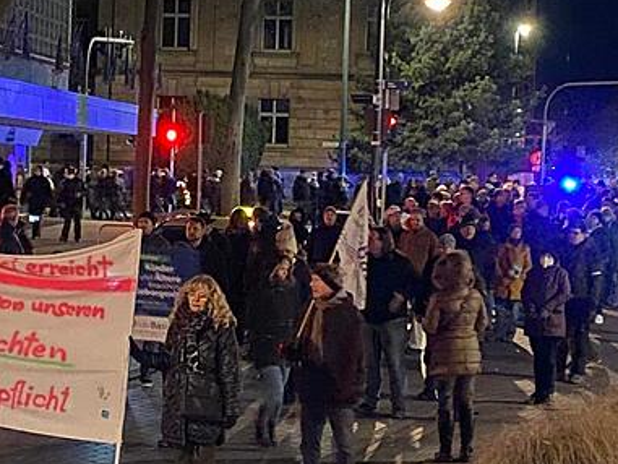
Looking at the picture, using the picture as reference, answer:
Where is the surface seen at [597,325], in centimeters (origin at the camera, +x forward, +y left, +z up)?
(2252, -436, -141)

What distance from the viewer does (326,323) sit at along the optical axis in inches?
393

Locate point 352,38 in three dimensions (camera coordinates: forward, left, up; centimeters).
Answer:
(6421, -189, 840)

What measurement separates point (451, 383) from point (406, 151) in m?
43.1

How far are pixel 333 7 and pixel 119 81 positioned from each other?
9828 mm

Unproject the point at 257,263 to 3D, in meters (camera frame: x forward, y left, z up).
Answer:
(14.72, 0.52, -0.32)

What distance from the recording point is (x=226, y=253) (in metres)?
15.3

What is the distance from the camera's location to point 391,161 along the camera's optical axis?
181ft

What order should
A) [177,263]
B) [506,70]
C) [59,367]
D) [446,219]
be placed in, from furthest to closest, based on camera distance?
[506,70], [446,219], [177,263], [59,367]

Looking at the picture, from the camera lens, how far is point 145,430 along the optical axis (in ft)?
41.7

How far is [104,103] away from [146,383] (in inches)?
982

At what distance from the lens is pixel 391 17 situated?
56.4m

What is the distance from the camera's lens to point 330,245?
16.6 metres

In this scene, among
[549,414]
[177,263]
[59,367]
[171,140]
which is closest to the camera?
[59,367]

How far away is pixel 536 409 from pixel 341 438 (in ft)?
15.5

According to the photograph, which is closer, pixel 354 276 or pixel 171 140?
pixel 354 276

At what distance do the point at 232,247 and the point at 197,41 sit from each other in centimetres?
5132

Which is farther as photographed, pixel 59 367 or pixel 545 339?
pixel 545 339

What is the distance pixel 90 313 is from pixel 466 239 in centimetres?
989

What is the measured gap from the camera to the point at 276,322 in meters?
12.0

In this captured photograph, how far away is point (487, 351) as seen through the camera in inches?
746

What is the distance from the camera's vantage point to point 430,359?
1182 cm

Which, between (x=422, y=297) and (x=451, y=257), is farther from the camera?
(x=422, y=297)
